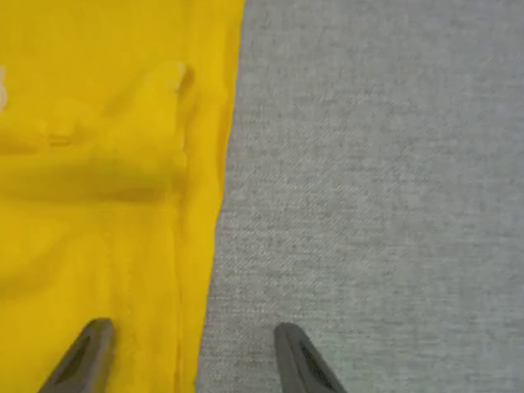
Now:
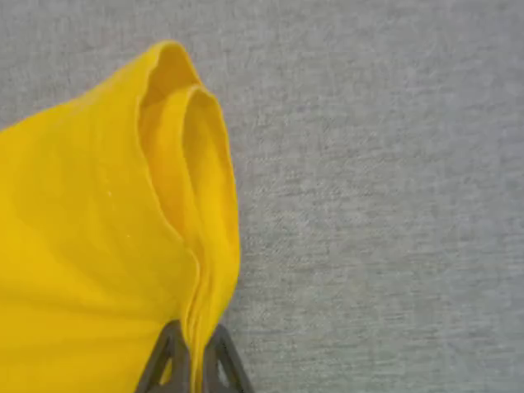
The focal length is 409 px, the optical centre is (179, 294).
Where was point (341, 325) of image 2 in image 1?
[388, 302]
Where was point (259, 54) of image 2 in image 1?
[331, 33]
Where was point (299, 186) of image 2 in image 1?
[359, 162]
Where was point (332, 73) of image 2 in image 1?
[398, 65]
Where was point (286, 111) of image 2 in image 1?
[353, 90]
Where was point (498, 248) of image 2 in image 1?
out of view
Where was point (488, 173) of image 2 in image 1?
out of view
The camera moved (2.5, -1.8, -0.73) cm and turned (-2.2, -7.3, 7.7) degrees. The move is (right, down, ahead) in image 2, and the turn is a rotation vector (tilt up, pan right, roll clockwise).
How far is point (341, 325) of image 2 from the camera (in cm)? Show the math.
In image 1: (388, 302)
Lens distortion: small
With the camera's turn undone = (388, 302) rotated by (2.2, 7.3, -7.7) degrees = (457, 252)
Parallax in x = 457 − 341 = 116 px
Pixels from centre = 457 − 179 = 278 px
Depth = (focal length × move right − pixels from centre × move ahead) / parallax = (409 × 2.5 − 278 × (-0.73)) / 116 = (1022.5 − (-202.94)) / 116 = 1225.44 / 116 = 10.6 cm
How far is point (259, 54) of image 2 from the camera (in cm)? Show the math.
In image 1: (331, 33)
Lens distortion: small
With the camera's turn undone = (331, 33) rotated by (2.2, 7.3, -7.7) degrees = (357, -28)
Parallax in x = 357 − 259 = 98 px
Pixels from centre = 357 − 179 = 178 px
Depth = (focal length × move right − pixels from centre × move ahead) / parallax = (409 × 2.5 − 178 × (-0.73)) / 98 = (1022.5 − (-129.94)) / 98 = 1152.44 / 98 = 11.8 cm
